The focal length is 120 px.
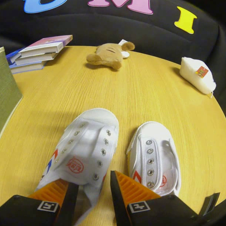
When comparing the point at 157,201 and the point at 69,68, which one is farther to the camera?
the point at 69,68

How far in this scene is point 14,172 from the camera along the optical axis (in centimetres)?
14.2

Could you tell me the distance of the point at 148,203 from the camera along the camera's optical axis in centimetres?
6.1

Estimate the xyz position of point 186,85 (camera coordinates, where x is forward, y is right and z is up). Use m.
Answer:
(0.411, 0.295, 0.134)

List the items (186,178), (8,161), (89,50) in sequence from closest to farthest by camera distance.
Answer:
(8,161) → (186,178) → (89,50)

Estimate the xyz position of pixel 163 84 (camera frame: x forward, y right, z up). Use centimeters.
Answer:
(37.2, 16.8, 11.1)

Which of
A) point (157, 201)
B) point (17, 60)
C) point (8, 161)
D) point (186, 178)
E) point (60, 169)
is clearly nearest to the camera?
point (157, 201)

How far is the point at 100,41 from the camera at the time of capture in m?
0.582

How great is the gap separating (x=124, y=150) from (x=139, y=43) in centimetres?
68.5

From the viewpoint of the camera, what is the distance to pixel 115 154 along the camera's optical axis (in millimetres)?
205

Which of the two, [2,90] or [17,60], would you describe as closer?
[2,90]

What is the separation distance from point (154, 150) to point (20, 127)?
26.6 cm

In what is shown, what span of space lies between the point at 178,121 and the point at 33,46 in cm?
55.4

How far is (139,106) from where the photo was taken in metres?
0.287

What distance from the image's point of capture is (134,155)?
0.167 meters

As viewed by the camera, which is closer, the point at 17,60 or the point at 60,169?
the point at 60,169

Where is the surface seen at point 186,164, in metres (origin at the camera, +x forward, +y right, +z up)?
(0.201, 0.162, -0.117)

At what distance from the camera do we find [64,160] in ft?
0.380

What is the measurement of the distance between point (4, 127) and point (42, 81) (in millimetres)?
195

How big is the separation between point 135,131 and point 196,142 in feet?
0.545

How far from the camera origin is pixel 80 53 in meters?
0.483

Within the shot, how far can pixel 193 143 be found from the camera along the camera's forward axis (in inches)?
9.24

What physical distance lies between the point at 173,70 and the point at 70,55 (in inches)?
18.49
